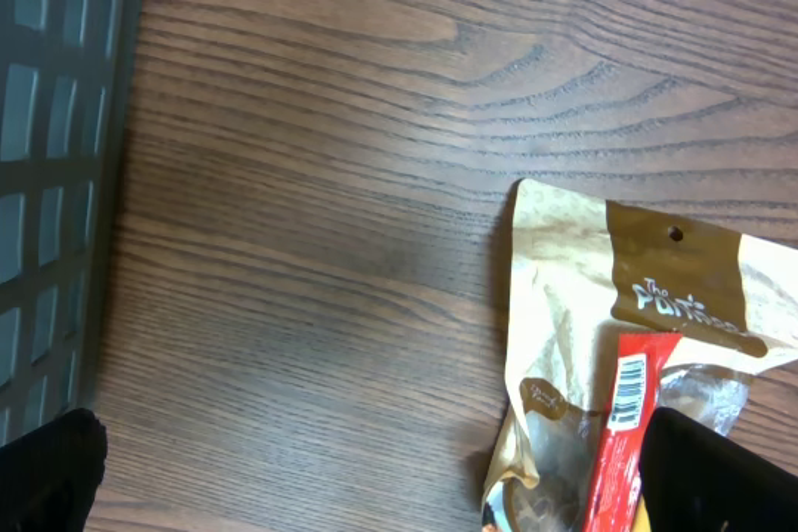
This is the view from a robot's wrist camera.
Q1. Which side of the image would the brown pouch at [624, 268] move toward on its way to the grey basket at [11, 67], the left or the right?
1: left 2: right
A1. 1

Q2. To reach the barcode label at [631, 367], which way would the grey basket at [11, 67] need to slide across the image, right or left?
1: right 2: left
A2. 1

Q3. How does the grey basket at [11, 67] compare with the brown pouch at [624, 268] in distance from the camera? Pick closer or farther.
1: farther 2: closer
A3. 2

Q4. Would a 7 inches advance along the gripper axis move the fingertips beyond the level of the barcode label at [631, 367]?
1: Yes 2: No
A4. 1

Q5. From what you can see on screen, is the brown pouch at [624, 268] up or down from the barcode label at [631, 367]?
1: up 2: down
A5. 1

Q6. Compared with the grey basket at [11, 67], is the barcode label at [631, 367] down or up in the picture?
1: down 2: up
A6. 1

